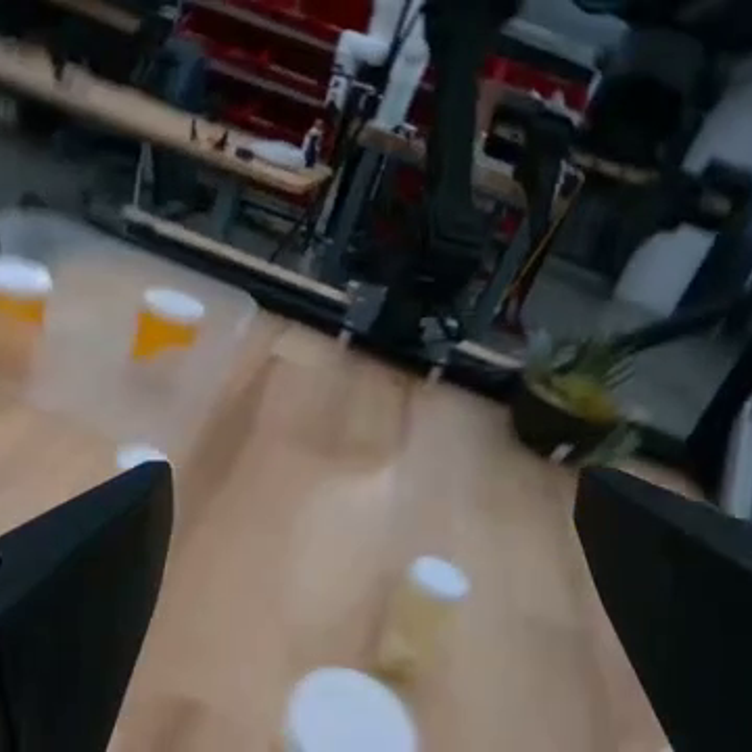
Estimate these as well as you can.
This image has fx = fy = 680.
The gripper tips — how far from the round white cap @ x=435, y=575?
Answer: 22.7 centimetres
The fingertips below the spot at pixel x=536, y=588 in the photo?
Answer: no
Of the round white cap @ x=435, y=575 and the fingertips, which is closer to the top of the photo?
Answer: the fingertips
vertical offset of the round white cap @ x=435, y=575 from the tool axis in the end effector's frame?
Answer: down by 14.0 centimetres
